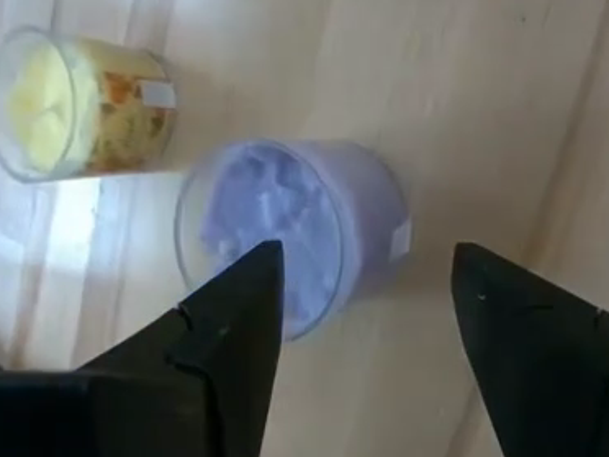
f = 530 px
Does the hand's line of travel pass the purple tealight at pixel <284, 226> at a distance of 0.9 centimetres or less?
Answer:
No.
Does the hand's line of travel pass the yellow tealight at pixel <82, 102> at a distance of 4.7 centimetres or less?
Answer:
No.
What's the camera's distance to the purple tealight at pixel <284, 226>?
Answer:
Approx. 13.3 centimetres.
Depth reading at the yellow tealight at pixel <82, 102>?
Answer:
Approx. 16.5 centimetres.
